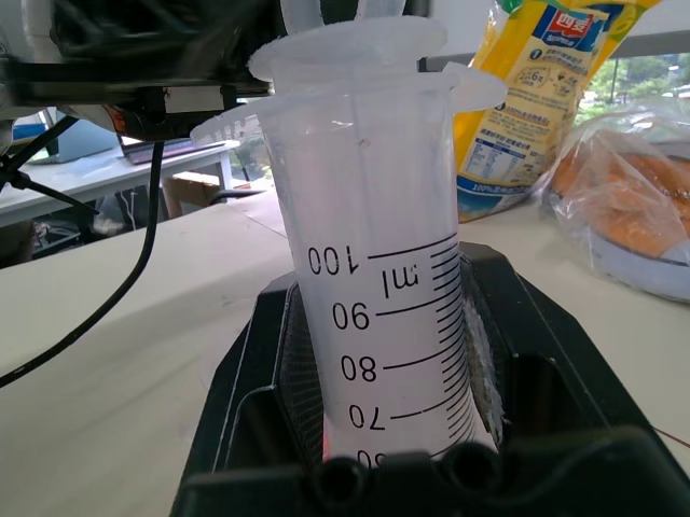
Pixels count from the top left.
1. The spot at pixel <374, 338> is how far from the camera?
Estimated at 75 mm.
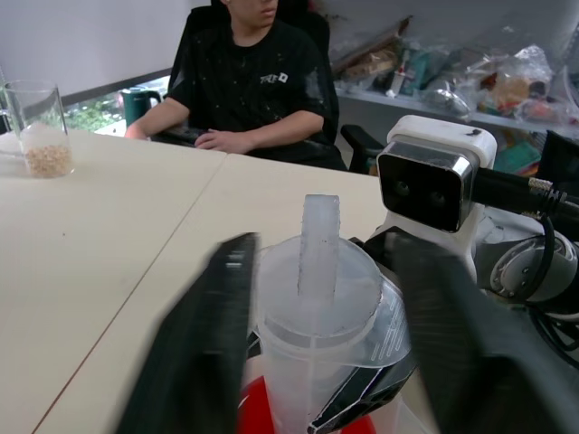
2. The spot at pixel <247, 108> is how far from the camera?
Estimated at 1022 mm.
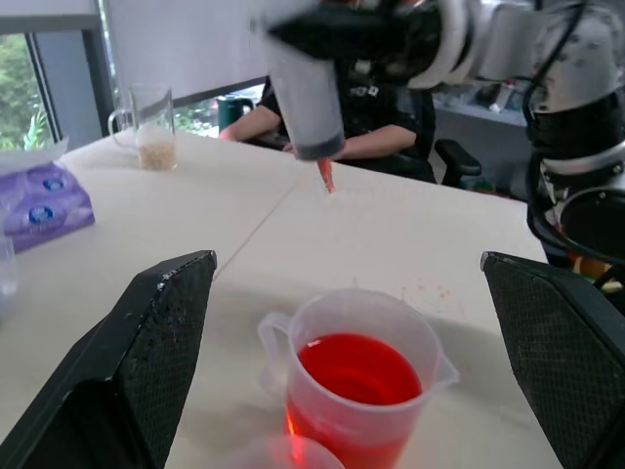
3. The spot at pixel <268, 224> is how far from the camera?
Estimated at 507 mm.
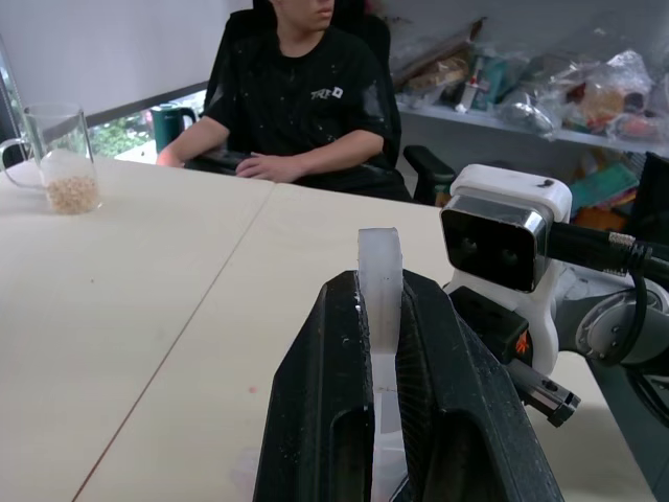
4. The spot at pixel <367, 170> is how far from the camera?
Estimated at 1037 mm.
